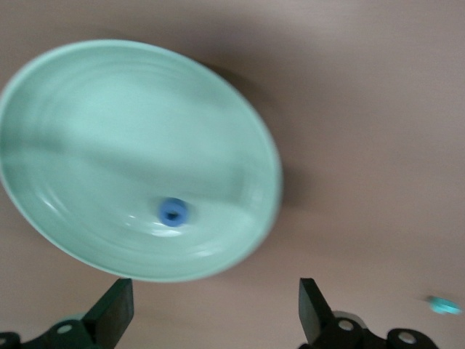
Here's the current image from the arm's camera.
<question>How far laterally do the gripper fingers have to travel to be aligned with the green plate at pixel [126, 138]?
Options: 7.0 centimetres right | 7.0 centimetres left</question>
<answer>7.0 centimetres left</answer>
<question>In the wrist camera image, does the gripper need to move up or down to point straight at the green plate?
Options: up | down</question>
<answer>up</answer>
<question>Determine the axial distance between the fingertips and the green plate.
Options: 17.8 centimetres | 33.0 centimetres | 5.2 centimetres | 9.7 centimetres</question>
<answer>5.2 centimetres</answer>
